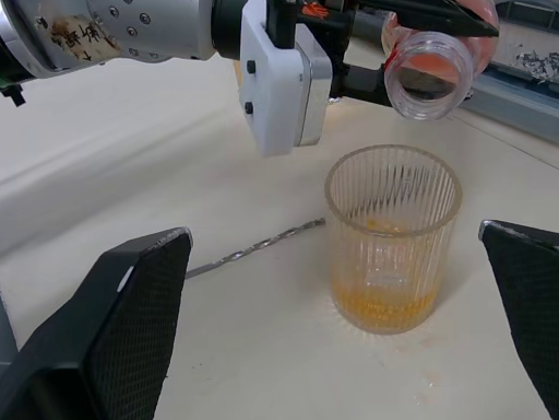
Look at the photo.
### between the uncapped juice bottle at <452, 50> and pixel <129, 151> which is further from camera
pixel <129, 151>

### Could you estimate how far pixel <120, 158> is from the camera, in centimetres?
40.0 centimetres from the camera.

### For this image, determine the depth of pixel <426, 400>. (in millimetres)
About 228 millimetres.

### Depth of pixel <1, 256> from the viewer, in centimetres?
About 32.8 centimetres from the camera.

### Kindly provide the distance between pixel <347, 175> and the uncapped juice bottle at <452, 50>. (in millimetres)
80 millimetres

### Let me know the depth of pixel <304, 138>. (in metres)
Approximately 0.190 metres.

